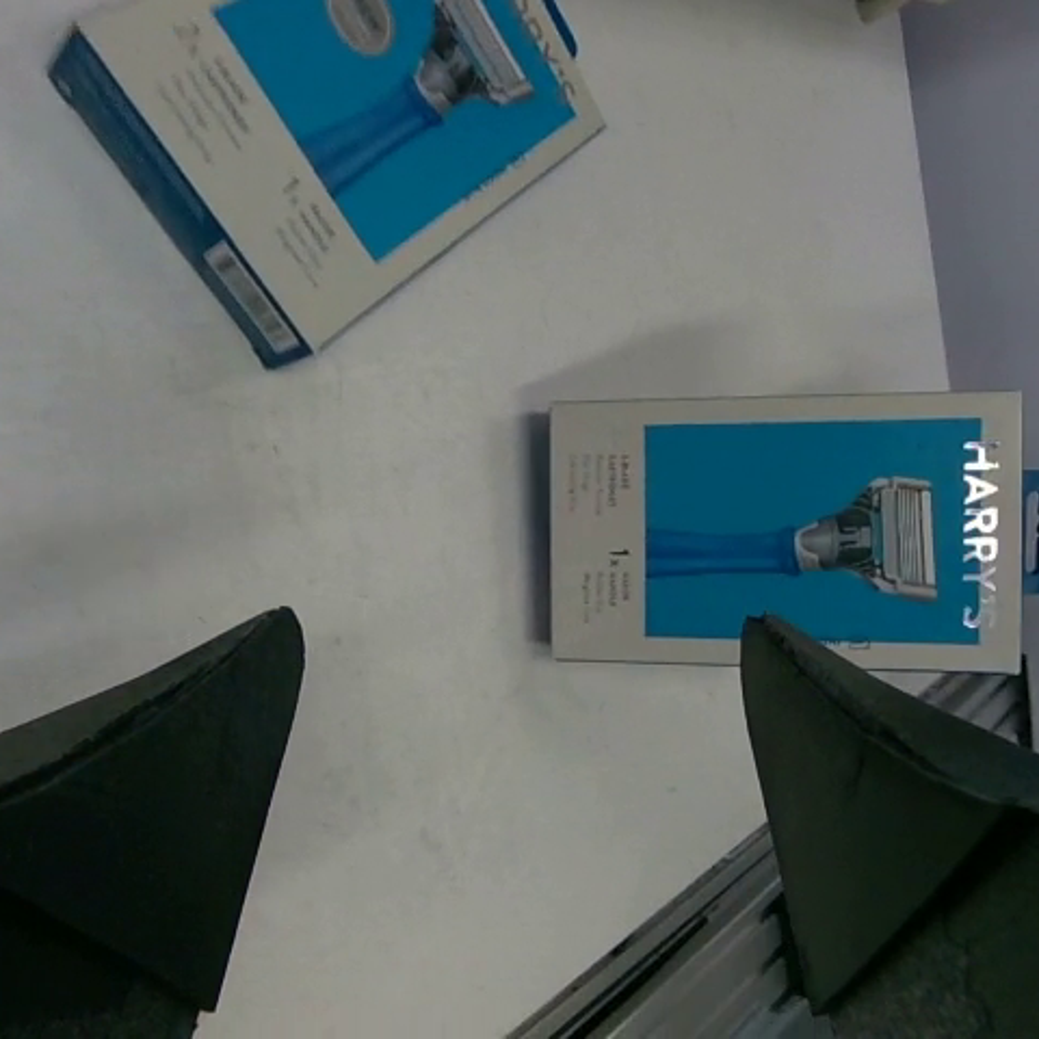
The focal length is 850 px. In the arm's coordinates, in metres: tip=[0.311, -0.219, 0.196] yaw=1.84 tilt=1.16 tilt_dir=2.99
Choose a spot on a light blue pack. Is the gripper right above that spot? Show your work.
Light blue pack: pixel (312, 146)
Spot straight below the gripper: (168, 616)
Offset right in the image ≈ 0.024 m
Offset up in the image ≈ 0.157 m
Image right, in the arm's axes = (cos(yaw), sin(yaw)) = (cos(1.84), sin(1.84)) = (-0.266, 0.964)
Image up, in the arm's axes = (-sin(yaw), cos(yaw)) = (-0.964, -0.266)
Move = offset right × image right + offset up × image up = 0.024 × (-0.266, 0.964) + 0.157 × (-0.964, -0.266) = (-0.158, -0.019) m
Target = tip + move = (0.311, -0.219) + (-0.158, -0.019) = (0.153, -0.238) m
Length of the move = √((-0.158)² + (-0.019)²) = 0.159 m
Lined up (within 0.02 m)? 0.159 ≥ 0.02, so no
